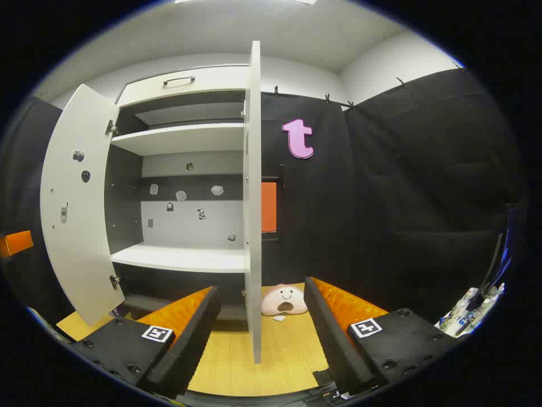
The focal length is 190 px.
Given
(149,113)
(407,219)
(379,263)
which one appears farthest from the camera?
(379,263)

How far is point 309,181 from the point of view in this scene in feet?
3.309

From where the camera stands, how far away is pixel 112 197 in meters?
0.430

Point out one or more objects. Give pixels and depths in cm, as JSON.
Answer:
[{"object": "pink plush toy", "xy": [284, 299], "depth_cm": 64.5}]

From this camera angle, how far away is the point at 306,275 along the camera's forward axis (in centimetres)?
98.8

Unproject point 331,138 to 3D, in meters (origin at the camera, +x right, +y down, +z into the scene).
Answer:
(0.400, -0.478, 1.058)

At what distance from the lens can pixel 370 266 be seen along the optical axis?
3.143ft

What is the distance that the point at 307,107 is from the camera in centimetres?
105.1

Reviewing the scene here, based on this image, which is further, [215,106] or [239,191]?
[239,191]

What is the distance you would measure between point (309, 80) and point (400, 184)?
4.831 ft

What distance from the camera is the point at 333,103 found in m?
1.094

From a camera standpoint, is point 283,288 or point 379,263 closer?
point 283,288

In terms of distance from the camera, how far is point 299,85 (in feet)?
4.589

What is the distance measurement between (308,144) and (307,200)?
38.7 cm

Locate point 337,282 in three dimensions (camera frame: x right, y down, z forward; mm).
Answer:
(451, 583, 1024)

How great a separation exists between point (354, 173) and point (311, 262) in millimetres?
688

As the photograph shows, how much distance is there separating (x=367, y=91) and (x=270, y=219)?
5.790 feet

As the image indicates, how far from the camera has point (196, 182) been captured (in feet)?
2.374
